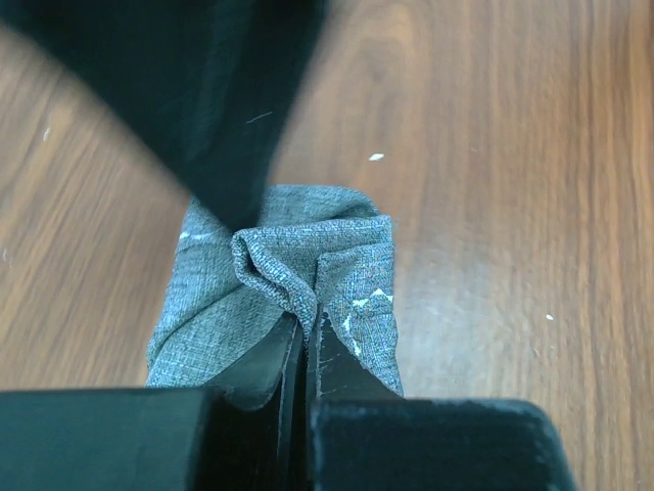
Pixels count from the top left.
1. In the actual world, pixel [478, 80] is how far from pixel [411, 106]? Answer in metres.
About 0.044 m, straight-line.
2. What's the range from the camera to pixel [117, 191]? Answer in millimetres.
That's 199 mm.
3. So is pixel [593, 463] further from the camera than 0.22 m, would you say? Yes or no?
no
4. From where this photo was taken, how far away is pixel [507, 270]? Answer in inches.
Close to 7.3 in.
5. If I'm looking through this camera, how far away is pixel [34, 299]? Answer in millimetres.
Pixel [34, 299] sits about 179 mm away.
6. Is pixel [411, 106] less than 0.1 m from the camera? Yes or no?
no
